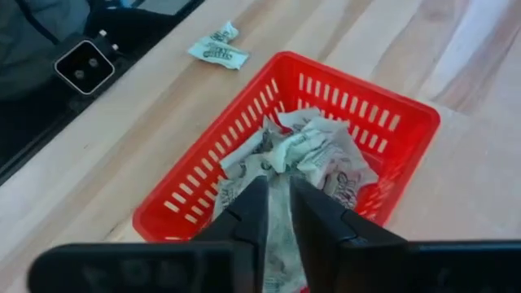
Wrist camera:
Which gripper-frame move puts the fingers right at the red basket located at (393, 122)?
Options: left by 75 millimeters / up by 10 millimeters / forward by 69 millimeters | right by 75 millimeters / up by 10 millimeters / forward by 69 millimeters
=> right by 75 millimeters / up by 10 millimeters / forward by 69 millimeters
